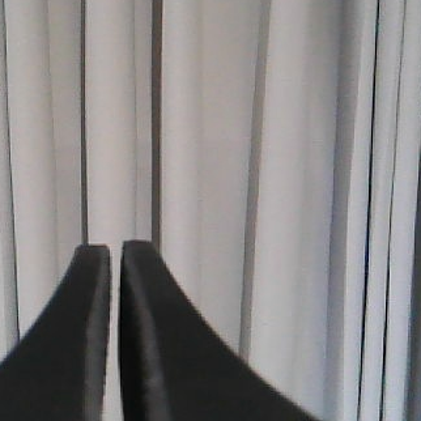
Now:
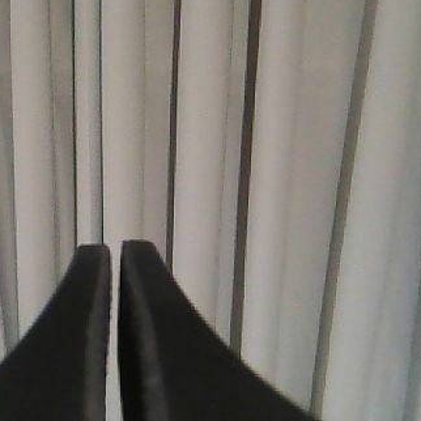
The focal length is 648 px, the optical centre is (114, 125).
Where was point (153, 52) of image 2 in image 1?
[61, 129]
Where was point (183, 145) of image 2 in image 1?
[95, 219]
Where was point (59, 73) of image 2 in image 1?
out of view
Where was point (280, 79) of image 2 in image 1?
[184, 150]
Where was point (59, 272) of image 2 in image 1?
out of view
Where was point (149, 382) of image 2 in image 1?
on the gripper
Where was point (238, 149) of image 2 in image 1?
[149, 219]
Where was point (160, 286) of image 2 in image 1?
on the gripper
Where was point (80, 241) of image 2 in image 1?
out of view
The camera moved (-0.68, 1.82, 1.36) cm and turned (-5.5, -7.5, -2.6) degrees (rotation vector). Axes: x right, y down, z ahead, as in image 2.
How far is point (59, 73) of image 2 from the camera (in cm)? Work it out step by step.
Match in image 1: out of view, so can't triangulate
Depth: about 94.4 cm
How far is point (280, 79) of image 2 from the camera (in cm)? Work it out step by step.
Match in image 1: (184, 150)
Lens distortion: small
Corrected for the turn = (184, 150) rotated by (5.5, 7.5, 2.6) degrees = (272, 93)
Shift in y = 93 - 79 = 14 px
Pixels from centre = 93 - 125 = -32 px
Depth = (focal length * move down - pixels from centre * move ahead) / shift = (648 * 1.82 - (-32) * 1.36) / 14 = (1179.36 - (-43.52)) / 14 = 1222.88 / 14 = 87.3 cm
